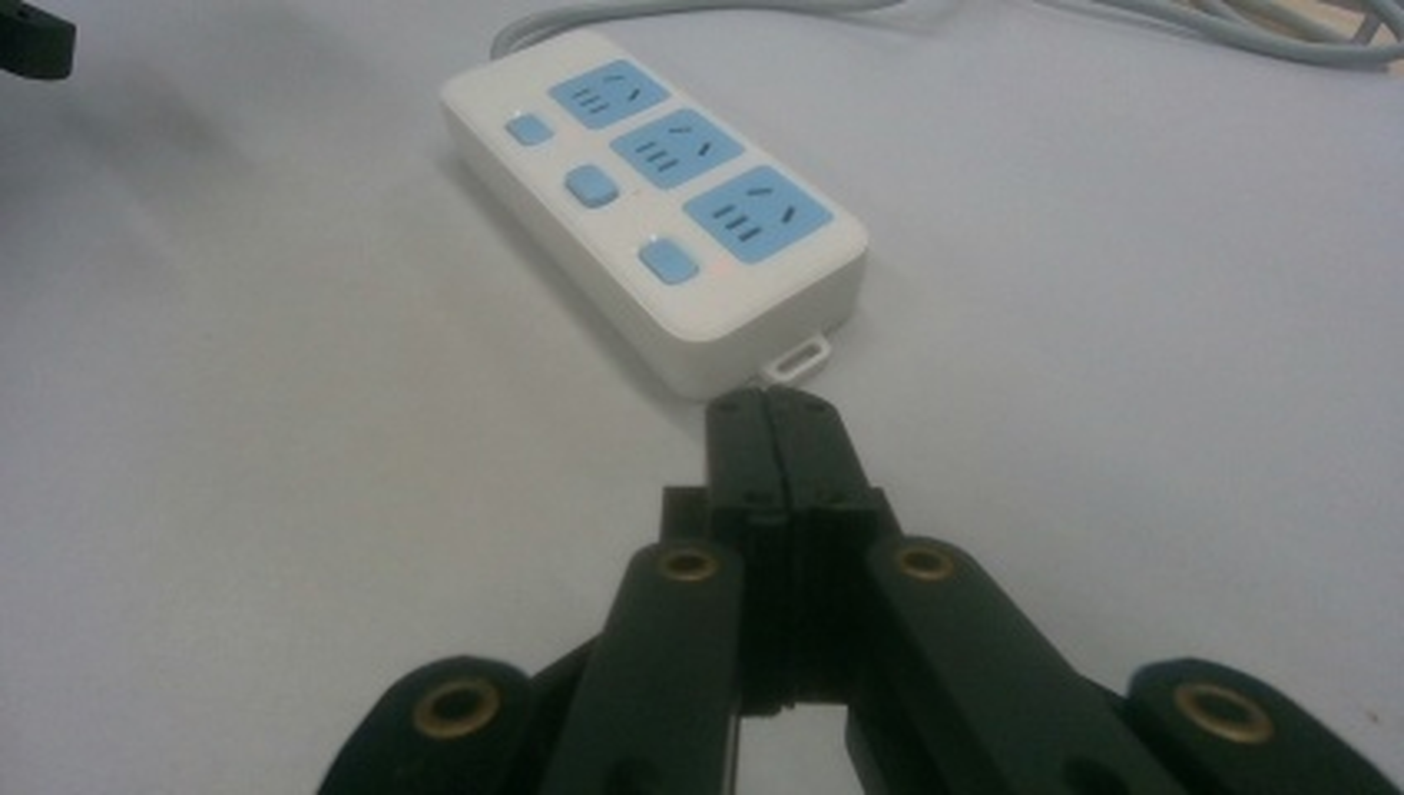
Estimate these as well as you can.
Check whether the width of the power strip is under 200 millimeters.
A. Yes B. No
A
